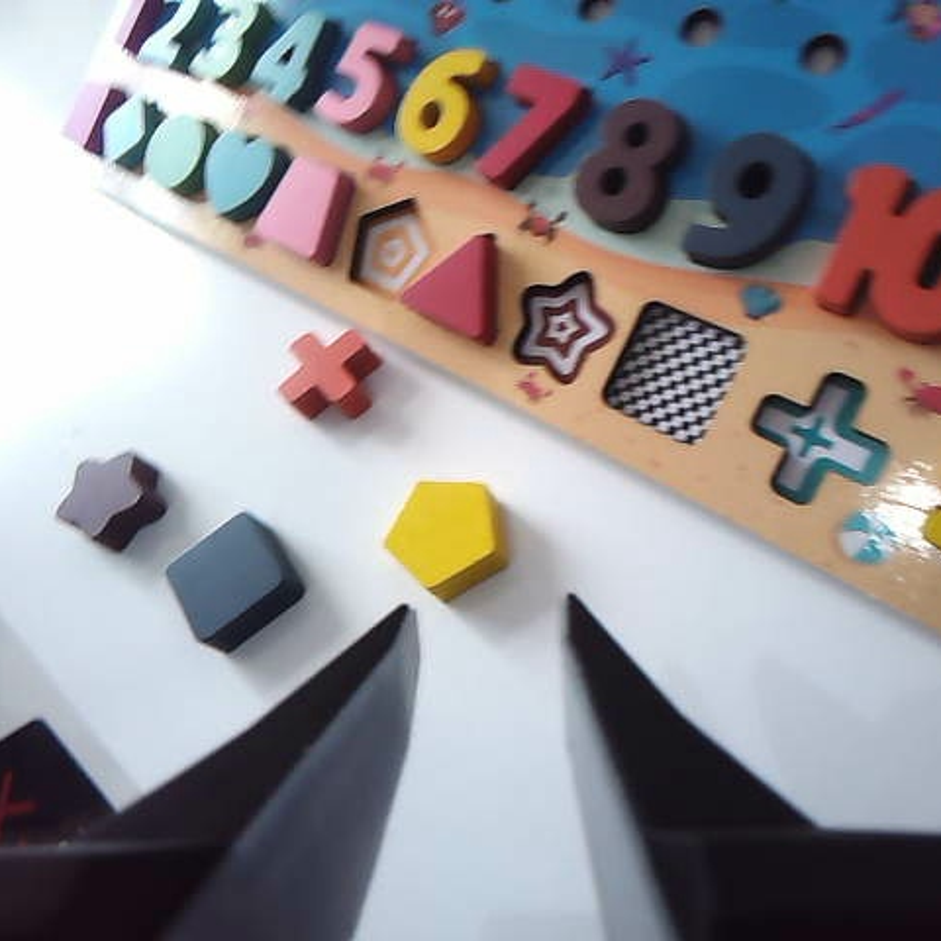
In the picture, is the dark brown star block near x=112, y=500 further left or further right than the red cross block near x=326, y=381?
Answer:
left
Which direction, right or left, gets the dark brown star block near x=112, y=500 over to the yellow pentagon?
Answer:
right
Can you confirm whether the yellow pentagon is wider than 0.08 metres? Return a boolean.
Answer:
false
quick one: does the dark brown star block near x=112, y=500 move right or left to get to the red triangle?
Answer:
right
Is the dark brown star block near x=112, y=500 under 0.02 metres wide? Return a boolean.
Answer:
false
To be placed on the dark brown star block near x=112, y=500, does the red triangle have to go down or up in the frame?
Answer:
down
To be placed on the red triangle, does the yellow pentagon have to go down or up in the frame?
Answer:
up
